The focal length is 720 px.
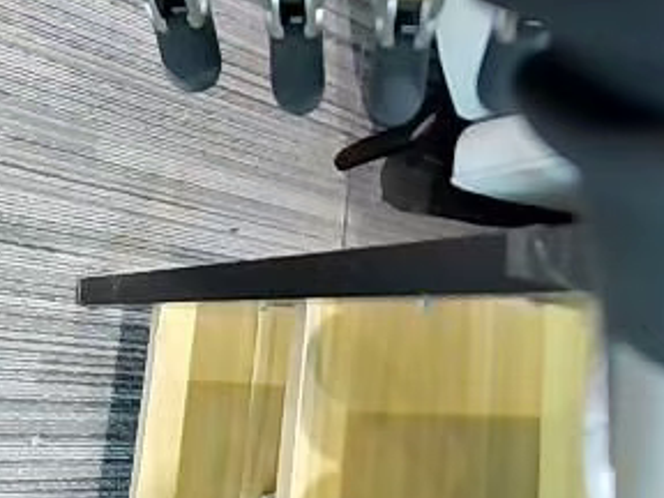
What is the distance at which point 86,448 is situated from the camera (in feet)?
2.00

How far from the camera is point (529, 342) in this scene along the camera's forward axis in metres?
0.48

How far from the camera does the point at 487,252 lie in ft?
0.84

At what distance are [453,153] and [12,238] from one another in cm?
41.1

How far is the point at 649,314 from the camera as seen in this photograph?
0.194 ft

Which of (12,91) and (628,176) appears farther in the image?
(12,91)

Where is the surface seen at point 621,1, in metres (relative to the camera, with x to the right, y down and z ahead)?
(0.021, -0.018, 0.050)

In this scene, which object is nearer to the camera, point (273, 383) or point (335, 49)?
point (273, 383)

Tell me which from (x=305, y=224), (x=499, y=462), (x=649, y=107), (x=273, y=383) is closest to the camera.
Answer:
(x=649, y=107)

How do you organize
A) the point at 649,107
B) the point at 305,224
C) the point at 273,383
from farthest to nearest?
the point at 305,224 → the point at 273,383 → the point at 649,107

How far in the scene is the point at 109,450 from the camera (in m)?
0.62

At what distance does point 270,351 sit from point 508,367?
0.657 ft

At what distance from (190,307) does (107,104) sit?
0.662 ft

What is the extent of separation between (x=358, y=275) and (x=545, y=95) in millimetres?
251

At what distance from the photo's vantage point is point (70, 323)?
608 millimetres

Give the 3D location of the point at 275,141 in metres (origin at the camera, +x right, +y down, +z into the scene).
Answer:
(-0.056, -0.108, 0.730)

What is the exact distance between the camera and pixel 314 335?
389 millimetres

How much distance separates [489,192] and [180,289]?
319mm

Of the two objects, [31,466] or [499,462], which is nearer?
[499,462]

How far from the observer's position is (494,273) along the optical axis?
25.4cm

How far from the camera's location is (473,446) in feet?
1.47

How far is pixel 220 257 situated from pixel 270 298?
1.062 feet

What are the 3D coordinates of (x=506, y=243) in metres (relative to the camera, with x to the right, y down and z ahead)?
(0.062, -0.002, 0.252)
